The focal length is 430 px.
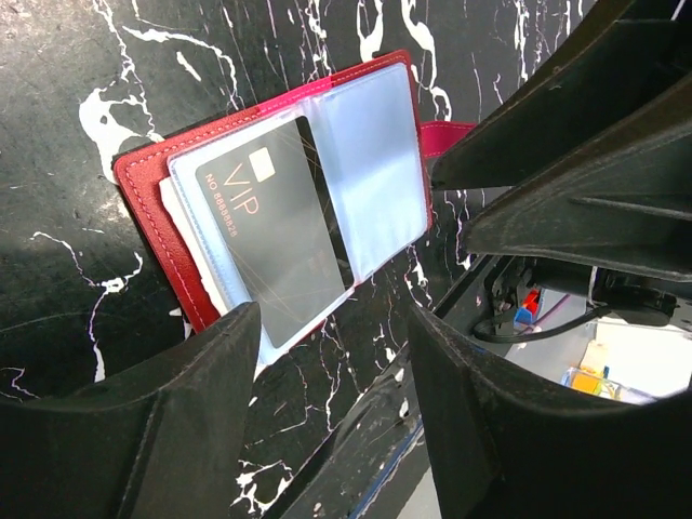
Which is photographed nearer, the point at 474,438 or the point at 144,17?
the point at 474,438

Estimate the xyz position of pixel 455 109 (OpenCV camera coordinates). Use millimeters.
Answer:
(76, -99, 273)

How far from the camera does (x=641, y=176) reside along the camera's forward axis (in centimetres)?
12.6

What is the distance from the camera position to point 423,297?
0.956 ft

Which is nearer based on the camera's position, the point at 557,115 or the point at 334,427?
the point at 557,115

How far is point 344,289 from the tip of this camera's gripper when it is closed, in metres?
0.059

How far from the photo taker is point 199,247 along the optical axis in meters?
0.150

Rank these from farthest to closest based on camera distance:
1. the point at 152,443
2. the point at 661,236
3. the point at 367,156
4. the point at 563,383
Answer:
the point at 563,383, the point at 367,156, the point at 661,236, the point at 152,443

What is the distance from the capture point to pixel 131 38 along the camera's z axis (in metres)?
0.129

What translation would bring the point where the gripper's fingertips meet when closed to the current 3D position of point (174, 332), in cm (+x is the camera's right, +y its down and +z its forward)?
(-6.0, 0.8, 1.0)

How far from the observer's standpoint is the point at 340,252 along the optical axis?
0.201 metres

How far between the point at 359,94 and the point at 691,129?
12.2cm

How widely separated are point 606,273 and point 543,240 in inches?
11.18

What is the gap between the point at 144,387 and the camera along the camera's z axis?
74 millimetres

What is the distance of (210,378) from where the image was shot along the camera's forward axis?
90 mm

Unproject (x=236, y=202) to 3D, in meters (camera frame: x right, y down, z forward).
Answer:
(-0.037, -0.022, 0.156)

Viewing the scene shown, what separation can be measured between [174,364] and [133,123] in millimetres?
86

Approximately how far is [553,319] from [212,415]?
531mm

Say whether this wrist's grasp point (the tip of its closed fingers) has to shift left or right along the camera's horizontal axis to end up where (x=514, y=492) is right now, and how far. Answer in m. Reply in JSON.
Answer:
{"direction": "right", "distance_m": 0.029}

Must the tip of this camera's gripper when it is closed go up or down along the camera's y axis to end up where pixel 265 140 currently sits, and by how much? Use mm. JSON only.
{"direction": "up", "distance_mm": 64}

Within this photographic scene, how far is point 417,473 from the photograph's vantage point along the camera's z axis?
1.112 ft

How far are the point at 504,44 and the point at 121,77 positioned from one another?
0.276 m

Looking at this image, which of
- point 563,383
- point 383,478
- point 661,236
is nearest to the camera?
point 661,236

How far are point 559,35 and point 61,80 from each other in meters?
0.410

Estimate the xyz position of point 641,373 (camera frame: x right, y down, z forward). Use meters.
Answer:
(0.533, 0.194, 0.734)

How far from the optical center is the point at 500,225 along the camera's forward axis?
13.9 cm

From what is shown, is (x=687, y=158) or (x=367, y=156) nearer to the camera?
(x=687, y=158)
